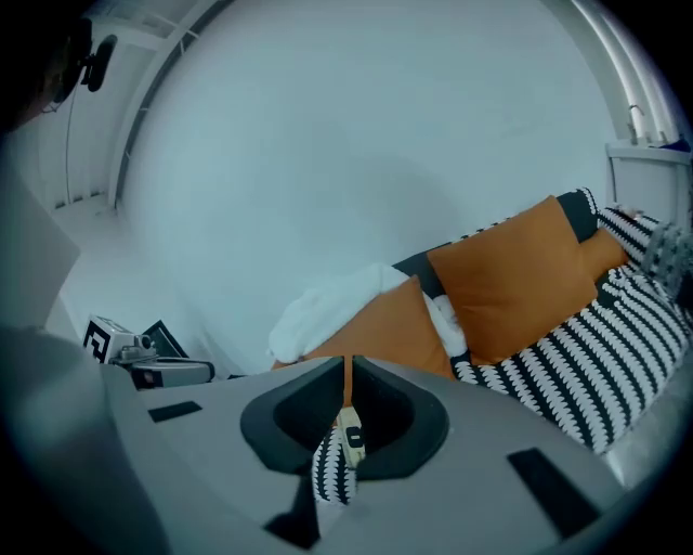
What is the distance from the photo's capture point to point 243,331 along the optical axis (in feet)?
3.096

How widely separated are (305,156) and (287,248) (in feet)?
1.201

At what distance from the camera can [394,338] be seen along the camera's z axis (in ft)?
1.369

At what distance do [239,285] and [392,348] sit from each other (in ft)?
2.648

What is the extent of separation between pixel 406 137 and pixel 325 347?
2.442 feet

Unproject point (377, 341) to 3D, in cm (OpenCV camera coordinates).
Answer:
(9.0, 17.9, 43.2)

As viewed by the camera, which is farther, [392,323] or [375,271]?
[375,271]

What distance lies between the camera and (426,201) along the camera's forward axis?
494mm

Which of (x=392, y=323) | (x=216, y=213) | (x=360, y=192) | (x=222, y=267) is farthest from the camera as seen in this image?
(x=222, y=267)

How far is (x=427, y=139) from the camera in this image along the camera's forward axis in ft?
1.357

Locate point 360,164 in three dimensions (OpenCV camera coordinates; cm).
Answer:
(5.1, -38.5, 49.1)

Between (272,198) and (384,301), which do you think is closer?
(384,301)

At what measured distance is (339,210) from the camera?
0.563 m

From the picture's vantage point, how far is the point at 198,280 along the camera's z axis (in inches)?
34.29

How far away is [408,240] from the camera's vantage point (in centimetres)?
55.4

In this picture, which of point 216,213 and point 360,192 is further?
point 216,213

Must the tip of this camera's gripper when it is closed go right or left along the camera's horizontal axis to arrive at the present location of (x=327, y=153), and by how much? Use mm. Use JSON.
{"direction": "left", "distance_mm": 54}

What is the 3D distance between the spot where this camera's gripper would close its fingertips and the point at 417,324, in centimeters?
38.3

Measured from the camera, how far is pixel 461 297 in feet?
1.371

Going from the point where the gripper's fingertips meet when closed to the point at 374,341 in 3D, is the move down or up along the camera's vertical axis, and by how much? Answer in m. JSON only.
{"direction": "down", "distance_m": 0.127}

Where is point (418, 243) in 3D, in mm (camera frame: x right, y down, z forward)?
(263, -122, 550)

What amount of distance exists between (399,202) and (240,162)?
0.677 m

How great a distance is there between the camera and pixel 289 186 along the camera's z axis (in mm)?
561

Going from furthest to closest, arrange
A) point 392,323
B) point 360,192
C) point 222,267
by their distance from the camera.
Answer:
point 222,267
point 360,192
point 392,323

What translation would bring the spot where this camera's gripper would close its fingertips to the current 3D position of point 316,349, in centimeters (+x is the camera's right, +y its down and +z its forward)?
(-8.7, 18.8, 41.0)

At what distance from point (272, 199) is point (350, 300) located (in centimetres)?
50.0

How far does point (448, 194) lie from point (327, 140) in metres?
0.461
